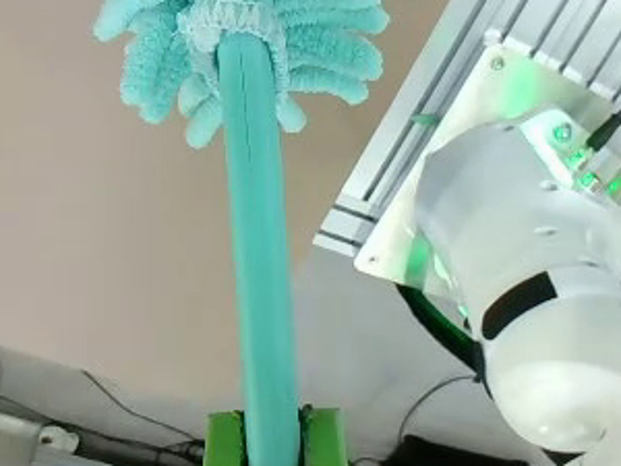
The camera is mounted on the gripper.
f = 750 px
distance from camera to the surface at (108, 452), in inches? 77.7 in
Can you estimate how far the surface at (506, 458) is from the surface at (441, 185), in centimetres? 173.6 cm
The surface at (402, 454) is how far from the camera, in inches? 80.6 in
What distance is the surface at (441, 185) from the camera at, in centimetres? 61.0 cm
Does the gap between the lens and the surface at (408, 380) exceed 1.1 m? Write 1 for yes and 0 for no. 1
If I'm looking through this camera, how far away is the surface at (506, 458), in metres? 2.123 m
